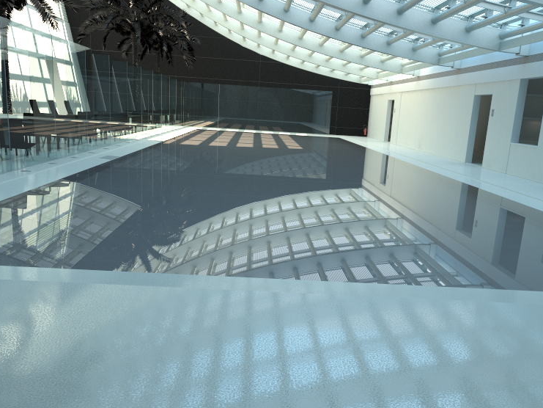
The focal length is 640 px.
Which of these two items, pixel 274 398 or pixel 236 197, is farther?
pixel 236 197

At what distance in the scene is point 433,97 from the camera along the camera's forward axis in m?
27.7

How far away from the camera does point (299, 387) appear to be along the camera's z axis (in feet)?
10.8

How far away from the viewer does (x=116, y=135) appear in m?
21.6

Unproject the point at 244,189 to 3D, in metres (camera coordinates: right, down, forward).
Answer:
(-0.50, -0.25, 11.94)

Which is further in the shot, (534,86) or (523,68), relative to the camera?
(534,86)

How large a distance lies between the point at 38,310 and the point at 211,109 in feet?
124

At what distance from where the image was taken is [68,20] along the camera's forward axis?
4179cm

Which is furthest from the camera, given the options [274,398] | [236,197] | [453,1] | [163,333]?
[453,1]

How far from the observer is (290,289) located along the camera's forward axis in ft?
17.4

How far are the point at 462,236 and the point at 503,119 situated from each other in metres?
12.4

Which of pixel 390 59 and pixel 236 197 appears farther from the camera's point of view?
pixel 390 59

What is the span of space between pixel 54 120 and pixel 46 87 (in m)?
0.84

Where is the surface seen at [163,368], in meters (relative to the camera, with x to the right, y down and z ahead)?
(-0.60, 0.90, 3.45)

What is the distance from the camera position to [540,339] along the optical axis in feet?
14.1

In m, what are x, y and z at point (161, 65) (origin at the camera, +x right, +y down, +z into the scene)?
(-6.91, -8.56, 42.28)

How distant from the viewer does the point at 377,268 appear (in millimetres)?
6327

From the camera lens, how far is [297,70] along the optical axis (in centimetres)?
4249

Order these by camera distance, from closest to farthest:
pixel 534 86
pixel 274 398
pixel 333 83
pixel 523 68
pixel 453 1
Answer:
pixel 274 398 → pixel 453 1 → pixel 523 68 → pixel 534 86 → pixel 333 83

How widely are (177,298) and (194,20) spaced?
39.2 meters

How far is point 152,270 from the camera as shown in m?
5.75

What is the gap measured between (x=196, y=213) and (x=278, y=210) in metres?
1.32

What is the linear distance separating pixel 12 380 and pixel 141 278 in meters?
2.24
